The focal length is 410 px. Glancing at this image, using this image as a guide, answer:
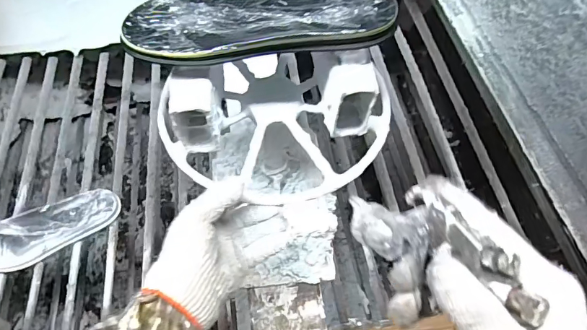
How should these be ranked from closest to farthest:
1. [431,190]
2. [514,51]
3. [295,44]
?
[431,190], [295,44], [514,51]

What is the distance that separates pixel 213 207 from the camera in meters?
0.38

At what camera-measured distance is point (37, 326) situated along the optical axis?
1.14 meters

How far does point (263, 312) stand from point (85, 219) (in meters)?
0.38

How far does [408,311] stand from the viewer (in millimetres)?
291

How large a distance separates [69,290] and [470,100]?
860 mm

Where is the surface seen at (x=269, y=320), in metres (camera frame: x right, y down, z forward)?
(-0.036, 0.226, 0.592)

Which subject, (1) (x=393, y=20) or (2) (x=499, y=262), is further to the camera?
(1) (x=393, y=20)

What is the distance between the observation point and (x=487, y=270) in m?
0.24

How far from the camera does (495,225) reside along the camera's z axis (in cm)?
25.8

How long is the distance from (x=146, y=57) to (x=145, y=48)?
0.01 m

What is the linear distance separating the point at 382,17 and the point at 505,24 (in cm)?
37.6

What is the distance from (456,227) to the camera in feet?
0.83

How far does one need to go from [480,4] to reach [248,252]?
598mm

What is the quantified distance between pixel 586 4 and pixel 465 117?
352mm

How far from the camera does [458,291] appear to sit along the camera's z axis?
23.7cm

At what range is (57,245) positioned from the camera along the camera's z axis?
69.5 centimetres

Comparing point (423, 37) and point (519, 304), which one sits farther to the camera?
point (423, 37)

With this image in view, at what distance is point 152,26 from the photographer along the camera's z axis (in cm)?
41.1

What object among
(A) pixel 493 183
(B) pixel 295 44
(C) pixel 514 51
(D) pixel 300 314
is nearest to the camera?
(B) pixel 295 44

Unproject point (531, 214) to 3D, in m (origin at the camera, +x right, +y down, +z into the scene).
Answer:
(0.453, 0.098, 0.844)

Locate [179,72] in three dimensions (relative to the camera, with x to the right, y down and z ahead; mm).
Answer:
(-121, -97, 429)

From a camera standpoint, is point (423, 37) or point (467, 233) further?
point (423, 37)
